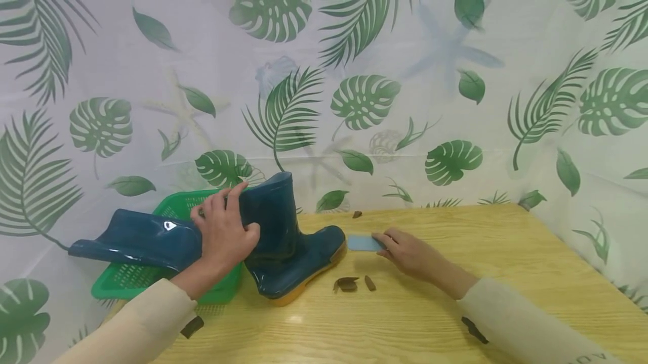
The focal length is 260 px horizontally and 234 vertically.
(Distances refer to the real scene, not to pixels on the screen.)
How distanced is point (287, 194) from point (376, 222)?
32.3 centimetres

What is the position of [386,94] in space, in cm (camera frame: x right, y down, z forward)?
(15.1, -20.6, 56.1)

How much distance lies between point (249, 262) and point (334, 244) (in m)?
0.189

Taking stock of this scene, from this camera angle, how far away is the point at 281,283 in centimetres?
51.2

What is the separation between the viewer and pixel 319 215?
2.513 feet

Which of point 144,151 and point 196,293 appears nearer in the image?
point 196,293

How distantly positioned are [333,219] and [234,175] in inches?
12.03

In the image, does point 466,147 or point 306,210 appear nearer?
point 466,147

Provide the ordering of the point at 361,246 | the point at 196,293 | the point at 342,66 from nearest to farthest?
the point at 196,293 → the point at 342,66 → the point at 361,246

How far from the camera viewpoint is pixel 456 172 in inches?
26.78

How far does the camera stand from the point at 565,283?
1.693 feet

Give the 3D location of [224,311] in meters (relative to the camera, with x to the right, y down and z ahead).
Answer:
(-0.179, 0.285, 0.518)

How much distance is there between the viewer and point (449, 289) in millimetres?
425

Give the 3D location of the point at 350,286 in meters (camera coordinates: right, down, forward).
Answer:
(0.073, 0.242, 0.544)

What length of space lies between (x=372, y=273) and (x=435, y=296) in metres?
0.128

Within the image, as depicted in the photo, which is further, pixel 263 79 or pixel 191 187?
pixel 191 187

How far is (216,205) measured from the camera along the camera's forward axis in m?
0.430

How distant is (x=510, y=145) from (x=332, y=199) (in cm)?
46.2

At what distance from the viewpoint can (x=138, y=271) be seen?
22.12 inches

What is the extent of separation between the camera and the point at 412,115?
0.584 m

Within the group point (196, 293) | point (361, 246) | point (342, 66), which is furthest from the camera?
point (361, 246)

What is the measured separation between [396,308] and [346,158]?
1.249ft

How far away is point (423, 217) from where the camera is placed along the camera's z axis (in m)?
0.719
